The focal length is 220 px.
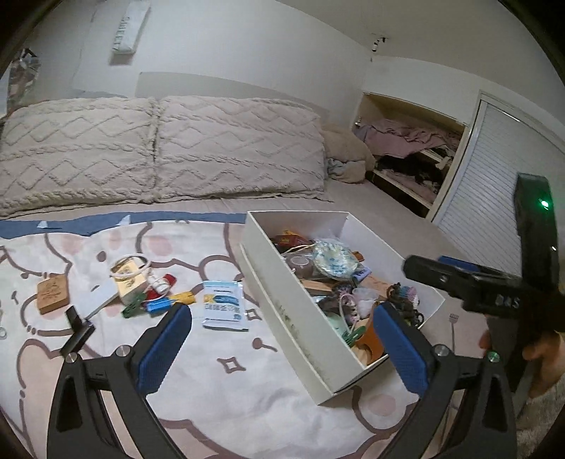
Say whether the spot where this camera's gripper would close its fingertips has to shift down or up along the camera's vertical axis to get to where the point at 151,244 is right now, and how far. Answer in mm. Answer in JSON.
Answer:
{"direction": "up", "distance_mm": 31}

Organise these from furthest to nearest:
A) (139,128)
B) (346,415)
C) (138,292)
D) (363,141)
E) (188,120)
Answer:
(363,141) → (188,120) → (139,128) → (138,292) → (346,415)

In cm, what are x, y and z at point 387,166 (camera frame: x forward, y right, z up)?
(125.2, 70.8, 50.4)

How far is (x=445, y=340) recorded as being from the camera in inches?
14.48

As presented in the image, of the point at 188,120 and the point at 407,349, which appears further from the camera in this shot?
the point at 188,120

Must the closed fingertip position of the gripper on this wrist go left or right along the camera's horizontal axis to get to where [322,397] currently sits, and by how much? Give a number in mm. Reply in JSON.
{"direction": "right", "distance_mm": 54}

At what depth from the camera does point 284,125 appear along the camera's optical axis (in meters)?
0.751

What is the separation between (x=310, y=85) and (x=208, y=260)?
1.243m

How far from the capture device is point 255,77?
0.920m

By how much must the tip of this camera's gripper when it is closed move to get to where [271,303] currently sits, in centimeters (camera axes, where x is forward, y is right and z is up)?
(17.7, -1.3, -5.4)

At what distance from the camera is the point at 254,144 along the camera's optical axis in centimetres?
69.9

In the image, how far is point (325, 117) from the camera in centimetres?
124.9

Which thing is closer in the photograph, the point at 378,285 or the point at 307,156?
the point at 378,285

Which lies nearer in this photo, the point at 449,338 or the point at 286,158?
the point at 449,338

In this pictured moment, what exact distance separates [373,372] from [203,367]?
260 millimetres

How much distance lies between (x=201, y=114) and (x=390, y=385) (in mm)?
869

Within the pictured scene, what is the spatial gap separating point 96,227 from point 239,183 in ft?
1.482

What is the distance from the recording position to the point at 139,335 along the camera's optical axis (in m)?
0.234

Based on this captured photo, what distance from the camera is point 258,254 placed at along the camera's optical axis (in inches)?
13.57

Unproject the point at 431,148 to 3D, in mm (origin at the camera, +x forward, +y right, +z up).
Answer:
(915, 850, 531)

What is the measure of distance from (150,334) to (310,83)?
4.694 feet

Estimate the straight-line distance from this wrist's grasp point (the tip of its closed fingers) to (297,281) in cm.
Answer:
12.9

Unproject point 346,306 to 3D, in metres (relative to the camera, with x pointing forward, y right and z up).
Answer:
(0.295, 0.096, -0.091)

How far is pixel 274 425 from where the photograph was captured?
19.1 centimetres

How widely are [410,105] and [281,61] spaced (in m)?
0.804

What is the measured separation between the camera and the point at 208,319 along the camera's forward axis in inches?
11.45

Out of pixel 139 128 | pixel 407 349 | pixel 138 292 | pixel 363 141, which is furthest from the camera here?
pixel 363 141
